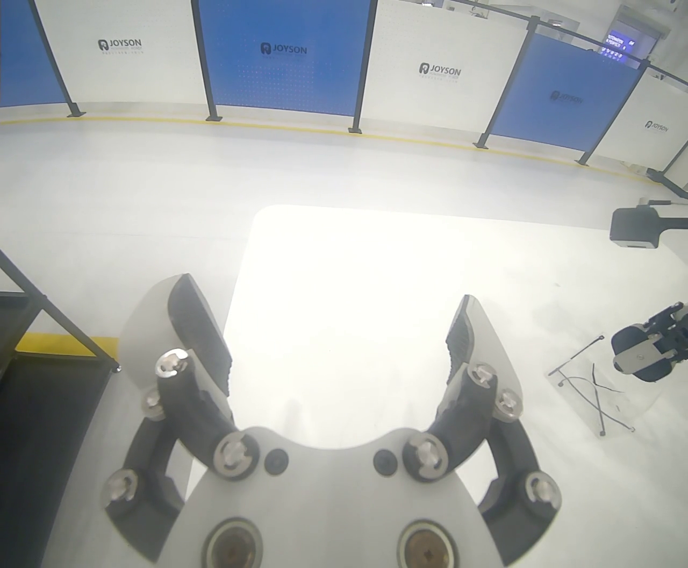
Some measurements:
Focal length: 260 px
Input: camera to the spot at pixel column 117, row 46 distance pls
(in m)
Output: approximately 2.04 m
Input: Figure out the depth difference between the spot at pixel column 528, row 136 and the closer spot at pixel column 213, row 213
(in m)
Output: approximately 1.20 m
Input: How much more distant than the spot at pixel column 536, row 507 is the spot at pixel column 196, row 201? (in m)
Output: approximately 1.60 m
Input: How far is the spot at pixel column 213, row 213 located from the spot at pixel column 117, row 46? (in m)
Output: approximately 2.09 m
Input: Which of these two is further from the camera: the spot at pixel column 494, row 137, the spot at pixel column 508, row 210?
Output: the spot at pixel column 494, row 137
Input: Please compute the straight-line distance between the spot at pixel column 494, row 137 and the spot at pixel column 196, row 201. (in m)
Output: approximately 3.16 m
